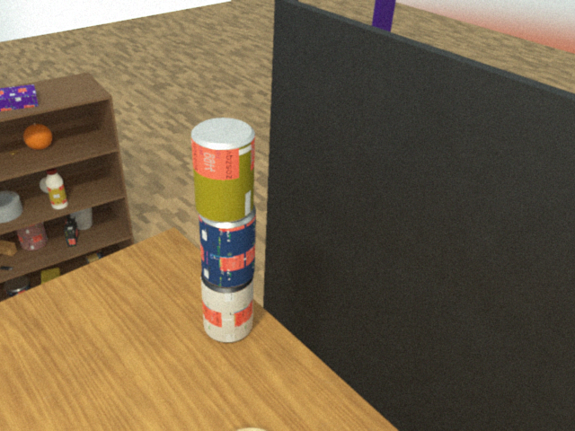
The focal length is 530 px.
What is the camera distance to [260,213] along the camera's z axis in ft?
7.751

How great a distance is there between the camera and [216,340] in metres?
0.774

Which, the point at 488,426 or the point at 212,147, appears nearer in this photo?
the point at 212,147

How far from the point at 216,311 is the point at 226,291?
4.2 cm

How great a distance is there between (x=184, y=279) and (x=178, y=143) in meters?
2.063

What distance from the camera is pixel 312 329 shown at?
121.7 centimetres

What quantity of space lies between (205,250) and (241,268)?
0.052 meters

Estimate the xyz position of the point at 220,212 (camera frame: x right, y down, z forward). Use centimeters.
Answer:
(-8.1, -0.4, 63.5)

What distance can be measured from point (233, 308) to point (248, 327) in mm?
61

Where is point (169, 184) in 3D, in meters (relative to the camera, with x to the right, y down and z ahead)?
(-0.566, -0.148, 2.510)

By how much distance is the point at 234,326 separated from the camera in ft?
2.476

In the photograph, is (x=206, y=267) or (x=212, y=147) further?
(x=206, y=267)

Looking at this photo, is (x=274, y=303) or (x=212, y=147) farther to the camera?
(x=274, y=303)

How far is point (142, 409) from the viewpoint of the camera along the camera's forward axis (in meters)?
0.682

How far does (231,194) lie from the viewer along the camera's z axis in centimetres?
62.1

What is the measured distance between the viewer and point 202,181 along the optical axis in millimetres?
617

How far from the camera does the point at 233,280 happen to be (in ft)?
2.305

